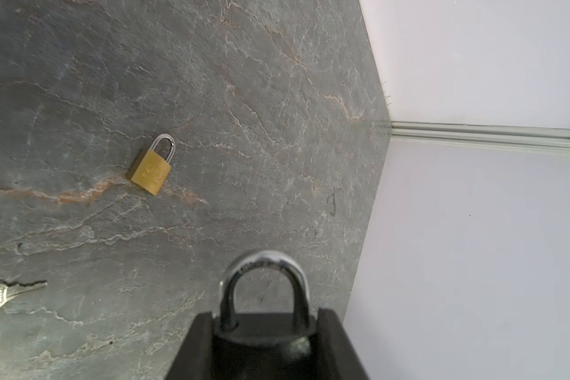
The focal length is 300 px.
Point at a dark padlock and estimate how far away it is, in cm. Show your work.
Position in the image: (263, 343)
Endpoints: (213, 339), (312, 337)
Size in pixels = sqrt((312 - 213)^2 + (339 - 337)^2) = 99 px
Physical size ≈ 2.7 cm
Distance from the camera = focal length * physical size / size in pixels = 300 * 2.7 / 99 = 8.2 cm
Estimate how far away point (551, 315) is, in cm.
53.5
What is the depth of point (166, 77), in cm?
22.8
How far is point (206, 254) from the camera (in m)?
0.282
